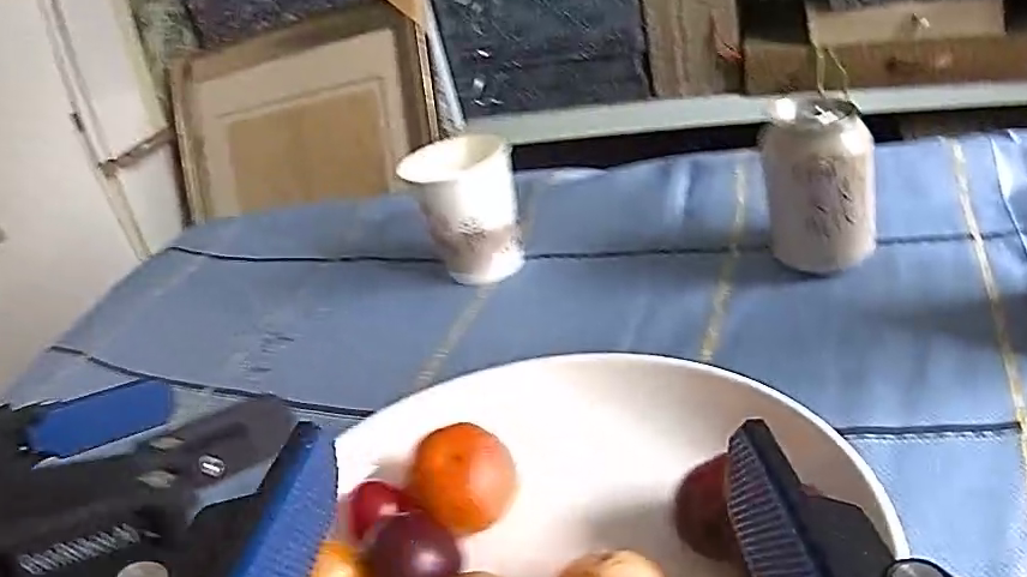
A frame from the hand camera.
Prompt: If an editor dragged the two together until they overlapped, respecting occlusion by depth, which of the orange fruit located at [460, 469] or the paper cup located at [460, 182] would stay fully visible? Answer in JSON.
Response: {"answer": "the orange fruit"}

Prompt: A time-of-flight sensor at the camera times light round trips. Which gives the longer round trip: the paper cup located at [460, 182] or the orange fruit located at [460, 469]? Answer in JSON.
Response: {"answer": "the paper cup"}

